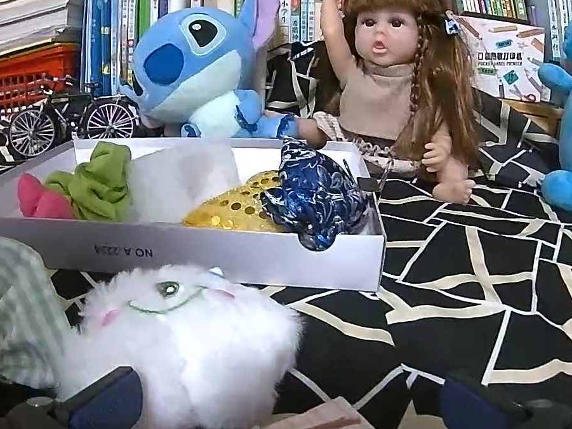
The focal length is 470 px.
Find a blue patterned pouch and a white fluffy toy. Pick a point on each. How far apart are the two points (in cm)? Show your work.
Blue patterned pouch: at (317, 200), depth ~ 26.6 cm
White fluffy toy: at (207, 343), depth ~ 16.7 cm
Difference across the image ~ 7.8 cm
Depth difference = 26.6 - 16.7 = 9.9 cm
Straight-line distance = sqrt(difference across the image**2 + depth difference**2) = sqrt(7.8**2 + 9.9**2) = 12.6 cm
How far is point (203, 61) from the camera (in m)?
0.448
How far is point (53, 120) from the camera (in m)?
0.549
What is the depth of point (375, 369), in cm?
20.8
